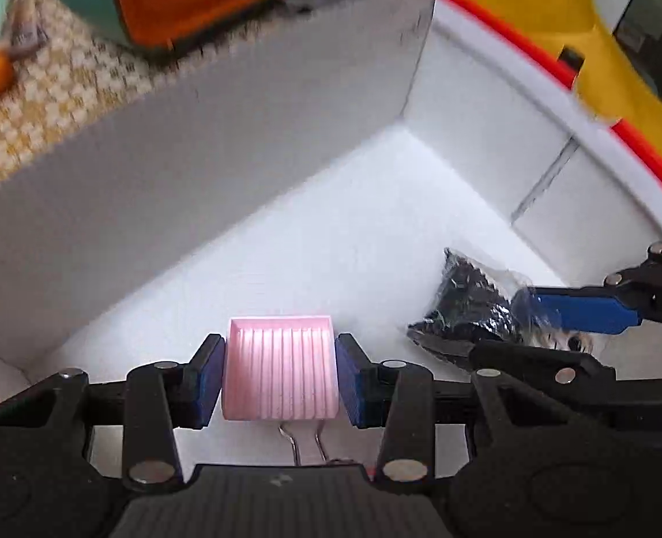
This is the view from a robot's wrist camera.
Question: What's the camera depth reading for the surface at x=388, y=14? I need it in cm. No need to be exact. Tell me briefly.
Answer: Somewhere near 18 centimeters.

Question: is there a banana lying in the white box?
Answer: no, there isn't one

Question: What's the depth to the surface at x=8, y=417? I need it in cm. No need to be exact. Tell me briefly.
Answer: Around 6 centimeters.

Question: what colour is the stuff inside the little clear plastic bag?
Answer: the stuff in the bag is black.

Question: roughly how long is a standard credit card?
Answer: a standard credit card is about 8.6 cm long.

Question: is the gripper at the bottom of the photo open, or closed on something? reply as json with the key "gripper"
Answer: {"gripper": "closed"}

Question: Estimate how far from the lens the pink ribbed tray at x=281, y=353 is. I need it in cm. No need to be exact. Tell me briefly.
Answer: Estimated at 14 centimeters.

